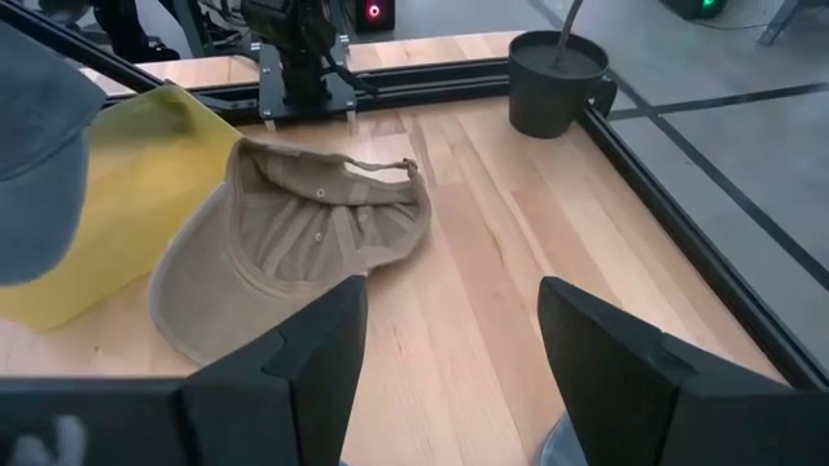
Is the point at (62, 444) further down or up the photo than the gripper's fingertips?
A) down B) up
A

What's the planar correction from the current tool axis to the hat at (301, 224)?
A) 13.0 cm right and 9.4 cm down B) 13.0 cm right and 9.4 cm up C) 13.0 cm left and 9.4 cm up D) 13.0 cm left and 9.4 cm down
D

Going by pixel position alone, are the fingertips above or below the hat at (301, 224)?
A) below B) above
A

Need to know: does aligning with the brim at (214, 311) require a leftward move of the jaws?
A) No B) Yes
B

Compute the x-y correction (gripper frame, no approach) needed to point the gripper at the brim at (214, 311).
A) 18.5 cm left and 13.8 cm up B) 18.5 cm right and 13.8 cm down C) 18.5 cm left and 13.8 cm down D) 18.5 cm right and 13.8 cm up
C

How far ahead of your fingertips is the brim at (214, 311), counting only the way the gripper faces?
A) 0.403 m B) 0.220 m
B

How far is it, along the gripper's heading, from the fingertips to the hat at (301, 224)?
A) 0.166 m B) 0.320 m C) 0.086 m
B

